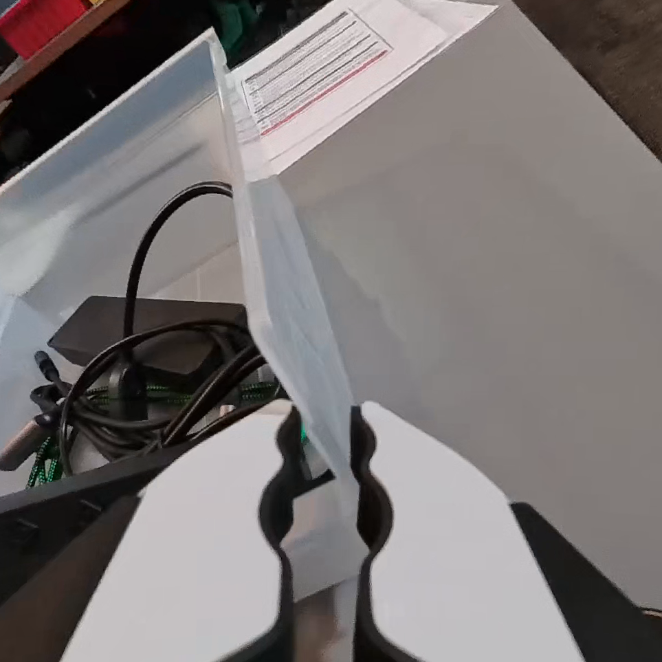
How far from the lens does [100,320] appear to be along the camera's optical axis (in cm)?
35.1

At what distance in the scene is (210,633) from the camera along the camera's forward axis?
6.5cm

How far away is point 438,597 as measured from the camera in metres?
0.072

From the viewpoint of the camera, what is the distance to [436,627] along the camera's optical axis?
0.219ft

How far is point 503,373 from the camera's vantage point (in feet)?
0.672

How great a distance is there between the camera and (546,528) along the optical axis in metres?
0.086

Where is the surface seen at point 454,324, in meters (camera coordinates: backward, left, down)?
(-0.236, -0.051, 0.001)

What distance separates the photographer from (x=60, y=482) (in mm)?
170

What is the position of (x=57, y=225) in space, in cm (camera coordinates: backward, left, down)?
(-36.9, 17.3, -6.0)

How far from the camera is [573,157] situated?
27.7 cm

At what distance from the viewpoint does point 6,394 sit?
0.323 meters

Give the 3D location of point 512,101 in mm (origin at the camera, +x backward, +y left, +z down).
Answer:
(-339, -100, -120)
